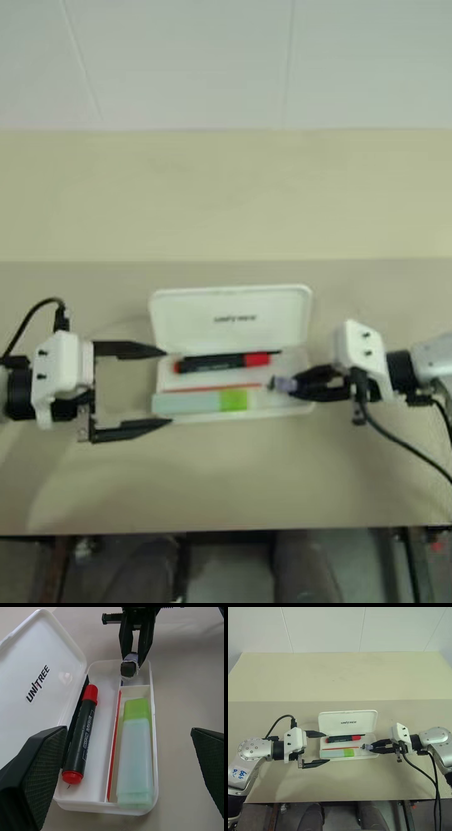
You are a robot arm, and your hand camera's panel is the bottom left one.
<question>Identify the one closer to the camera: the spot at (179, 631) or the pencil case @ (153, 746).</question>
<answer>The pencil case @ (153, 746).</answer>
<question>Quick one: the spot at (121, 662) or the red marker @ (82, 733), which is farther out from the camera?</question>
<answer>The spot at (121, 662).</answer>
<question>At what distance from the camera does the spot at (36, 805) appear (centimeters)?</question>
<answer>Roughly 6.6 centimeters.</answer>
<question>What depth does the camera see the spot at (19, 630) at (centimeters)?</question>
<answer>Roughly 17.1 centimeters.</answer>
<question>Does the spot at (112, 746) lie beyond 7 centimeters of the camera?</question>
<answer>Yes.</answer>
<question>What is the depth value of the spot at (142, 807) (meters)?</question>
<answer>Roughly 0.125 meters.</answer>
